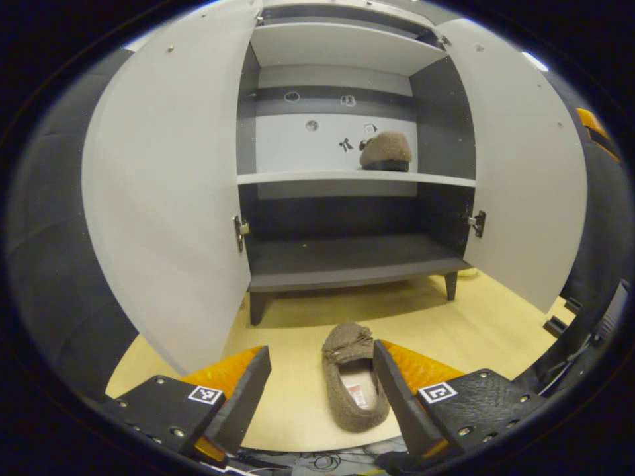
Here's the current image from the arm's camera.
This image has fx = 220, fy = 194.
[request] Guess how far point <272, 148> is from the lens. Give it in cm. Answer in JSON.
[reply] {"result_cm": 54.3}
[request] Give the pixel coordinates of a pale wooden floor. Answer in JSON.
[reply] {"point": [473, 330]}
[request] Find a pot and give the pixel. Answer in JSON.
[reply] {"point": null}
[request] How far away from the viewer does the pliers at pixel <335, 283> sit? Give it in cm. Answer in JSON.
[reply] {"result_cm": null}
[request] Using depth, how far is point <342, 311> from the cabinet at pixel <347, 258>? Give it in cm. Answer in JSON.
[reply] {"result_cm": 14.6}
